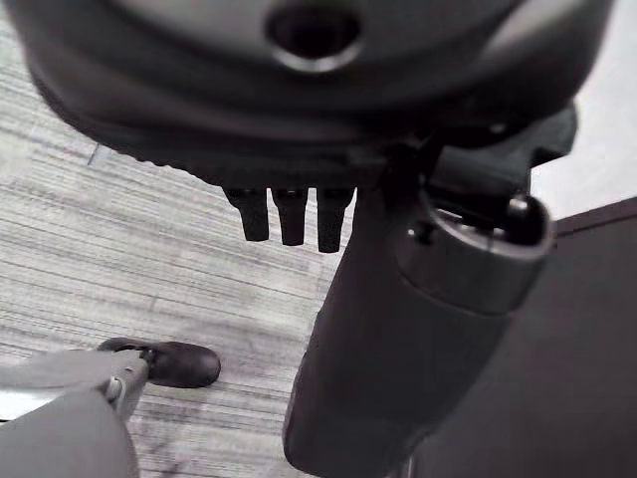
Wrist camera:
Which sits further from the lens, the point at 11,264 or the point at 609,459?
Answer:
the point at 11,264
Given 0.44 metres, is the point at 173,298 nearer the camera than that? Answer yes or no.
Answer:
no
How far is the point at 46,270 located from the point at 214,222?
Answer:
0.299 metres
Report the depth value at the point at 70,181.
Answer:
0.576 metres
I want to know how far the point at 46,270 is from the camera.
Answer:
0.532 metres
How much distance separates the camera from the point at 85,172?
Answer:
0.588 metres
